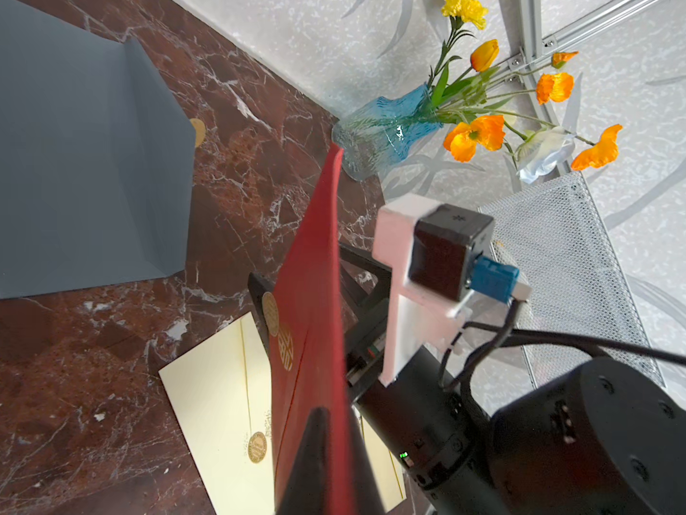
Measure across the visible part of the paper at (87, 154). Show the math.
True span ~ 21.9 cm
Edges: (70, 24), (105, 284)
Span in the image = sqrt((105 - 70)**2 + (284 - 24)**2) = 262 px
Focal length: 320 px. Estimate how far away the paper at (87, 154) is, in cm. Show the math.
Distance from the camera = focal length * true span / span in the image = 320 * 21.9 / 262 = 26.7 cm
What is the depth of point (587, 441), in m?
0.114
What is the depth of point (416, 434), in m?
0.175
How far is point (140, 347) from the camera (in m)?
0.258
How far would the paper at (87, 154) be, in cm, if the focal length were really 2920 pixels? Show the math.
Distance from the camera = focal length * true span / span in the image = 2920 * 21.9 / 262 = 244.1 cm
